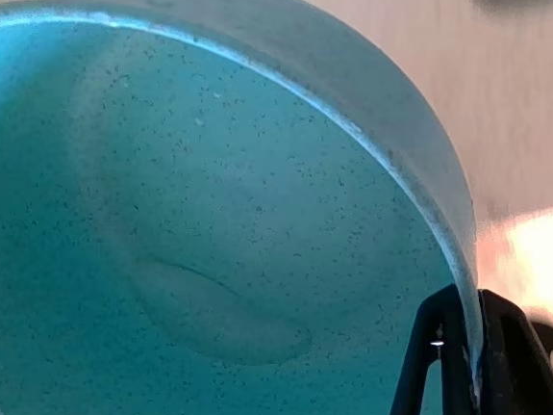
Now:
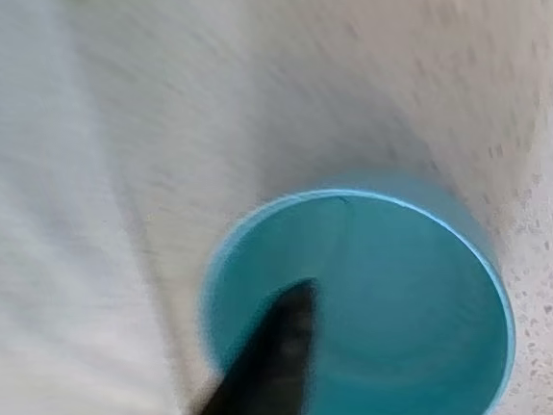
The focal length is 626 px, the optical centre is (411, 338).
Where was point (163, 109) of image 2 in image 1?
out of view
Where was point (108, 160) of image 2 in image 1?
out of view
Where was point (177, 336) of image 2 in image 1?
out of view
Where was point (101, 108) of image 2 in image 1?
out of view
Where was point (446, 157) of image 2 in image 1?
out of view
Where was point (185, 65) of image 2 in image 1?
out of view
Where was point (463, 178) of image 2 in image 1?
out of view
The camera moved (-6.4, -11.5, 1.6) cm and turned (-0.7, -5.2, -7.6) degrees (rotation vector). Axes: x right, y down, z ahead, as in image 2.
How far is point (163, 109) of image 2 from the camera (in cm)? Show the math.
Same point in image 1: out of view, so can't triangulate
Estimated depth ≈ 23.4 cm
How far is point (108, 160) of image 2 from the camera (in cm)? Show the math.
Same point in image 1: out of view, so can't triangulate
Estimated depth ≈ 24.4 cm
